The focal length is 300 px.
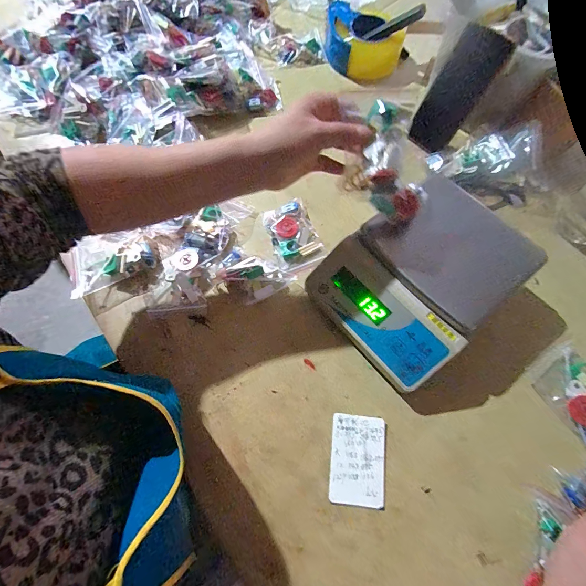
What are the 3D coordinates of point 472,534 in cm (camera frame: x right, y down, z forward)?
(18.8, 25.2, 31.8)

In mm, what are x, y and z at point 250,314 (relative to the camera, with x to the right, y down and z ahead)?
(-57, 29, 409)

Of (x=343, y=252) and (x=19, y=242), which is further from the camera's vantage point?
(x=343, y=252)

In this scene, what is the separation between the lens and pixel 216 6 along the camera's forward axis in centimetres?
61.7

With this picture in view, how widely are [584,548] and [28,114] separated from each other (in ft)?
3.168

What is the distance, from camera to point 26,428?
8.46 inches

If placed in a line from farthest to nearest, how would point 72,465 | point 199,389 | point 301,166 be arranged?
point 199,389 > point 301,166 > point 72,465

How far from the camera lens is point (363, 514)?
32.8 centimetres

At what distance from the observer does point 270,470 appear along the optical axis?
0.342 m

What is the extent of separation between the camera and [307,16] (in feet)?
2.348

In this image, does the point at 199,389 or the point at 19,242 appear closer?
the point at 19,242

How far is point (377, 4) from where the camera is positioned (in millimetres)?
702

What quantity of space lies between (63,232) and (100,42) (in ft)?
1.539

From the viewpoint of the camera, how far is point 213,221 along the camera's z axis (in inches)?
17.57

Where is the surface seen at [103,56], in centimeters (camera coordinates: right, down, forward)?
(-33.4, -41.6, 53.7)

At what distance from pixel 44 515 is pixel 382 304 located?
0.343m

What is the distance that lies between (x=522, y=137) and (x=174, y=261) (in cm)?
54.7

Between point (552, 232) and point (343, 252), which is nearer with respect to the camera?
point (343, 252)

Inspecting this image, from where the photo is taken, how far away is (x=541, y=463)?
34.3cm

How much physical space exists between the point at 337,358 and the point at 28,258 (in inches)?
13.13

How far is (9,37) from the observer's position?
0.586m

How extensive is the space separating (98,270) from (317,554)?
430 millimetres

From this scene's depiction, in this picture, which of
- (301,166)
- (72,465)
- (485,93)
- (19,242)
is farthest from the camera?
(485,93)
